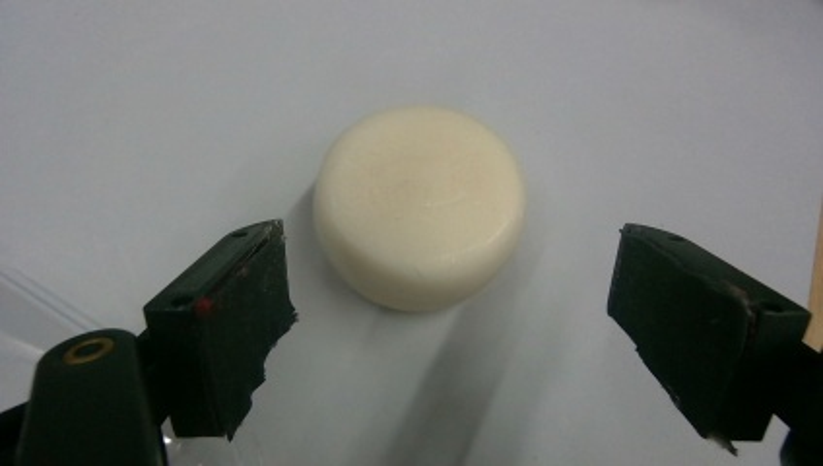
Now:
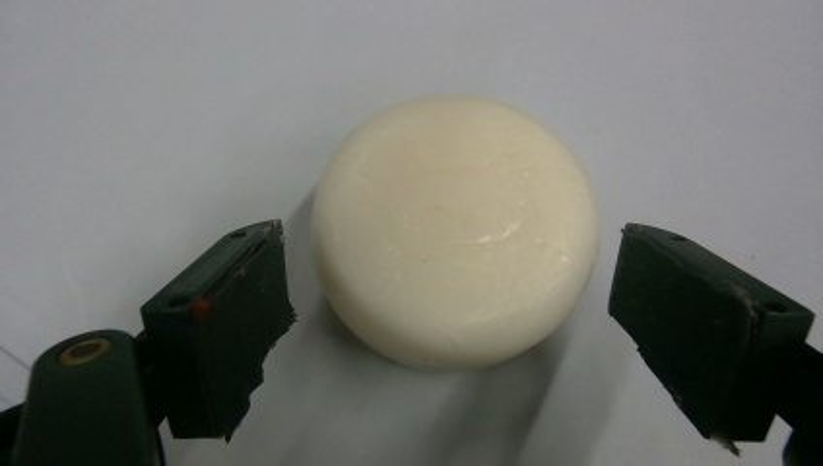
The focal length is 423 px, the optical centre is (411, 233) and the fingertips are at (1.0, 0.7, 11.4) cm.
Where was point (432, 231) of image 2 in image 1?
[403, 198]
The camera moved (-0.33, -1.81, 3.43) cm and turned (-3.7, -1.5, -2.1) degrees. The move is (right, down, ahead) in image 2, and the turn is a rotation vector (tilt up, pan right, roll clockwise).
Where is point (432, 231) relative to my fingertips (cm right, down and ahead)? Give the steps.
In image 1: (403, 198)
Lens distortion: small
With the camera's turn undone = (403, 198) rotated by (3.7, 1.5, 2.1) degrees = (416, 170)
Shift in y = 170 - 231 = -61 px
Pixels from centre = 170 - 233 = -63 px
Depth = (focal length * move down - pixels from centre * move ahead) / shift = (423 * (-1.81) - (-63) * 3.43) / (-61) = (-765.63 - (-216.09)) / (-61) = -549.54 / (-61) = 9.0 cm
Right of the camera = (x - centre x) * depth / focal length = (432 - 411) * 9.0 / 423 = 0.4 cm
Down from the camera = (y - centre y) * depth / focal length = (231 - 233) * 9.0 / 423 = 0.0 cm
From the fingertips = (right, down, depth) - fingertips = (0.4, 0.0, 9.0) - (1.0, 0.7, 11.4) = (-0.6, -0.7, -2.4) cm
Is that point where the fingertips would close? maybe
